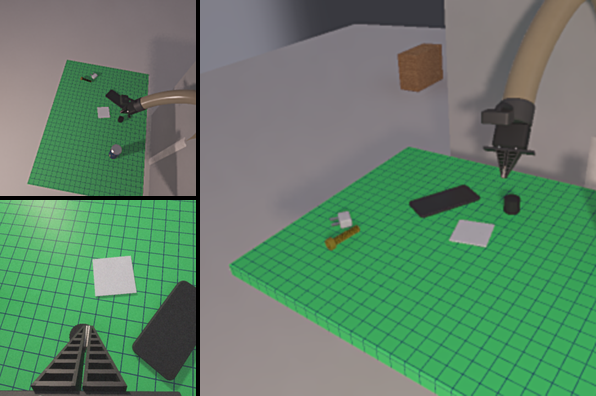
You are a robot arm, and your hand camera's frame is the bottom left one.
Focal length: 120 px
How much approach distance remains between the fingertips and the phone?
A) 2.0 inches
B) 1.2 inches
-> A
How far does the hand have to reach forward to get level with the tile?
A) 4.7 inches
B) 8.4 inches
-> A
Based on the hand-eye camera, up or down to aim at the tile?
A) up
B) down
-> A
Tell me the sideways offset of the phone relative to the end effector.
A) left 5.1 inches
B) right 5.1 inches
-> B
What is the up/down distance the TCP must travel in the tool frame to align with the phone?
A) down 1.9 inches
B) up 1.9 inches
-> A
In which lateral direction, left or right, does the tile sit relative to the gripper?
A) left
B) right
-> B
